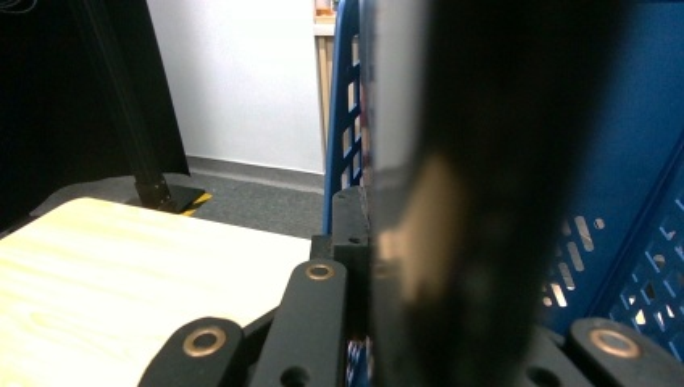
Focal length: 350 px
Q1. depth from camera for the blue perforated plastic rack seen at [638, 184]
Give it in cm. Digits only.
A1. 20.4

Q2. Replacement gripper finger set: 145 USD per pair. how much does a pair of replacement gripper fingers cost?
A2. 145 USD per pair

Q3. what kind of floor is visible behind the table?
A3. It's a dark grey floor that looks like carpet.

Q4. How far does point [236, 289] lie from the point of view of this shot? Give it in cm. Digits only.
A4. 35.0

Q5. Say the depth of point [575, 212]. Give it in cm. Digits only.
A5. 22.5

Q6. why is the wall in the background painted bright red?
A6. It isn't red, the wall in the background is white.

Q7. Judging from the image, how far is point [131, 223] from point [575, 212]? Give it in cm. Digits only.
A7. 47.7

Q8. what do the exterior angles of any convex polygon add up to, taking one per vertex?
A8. They always add up to 360 degrees.

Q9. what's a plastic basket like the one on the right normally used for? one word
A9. Storage

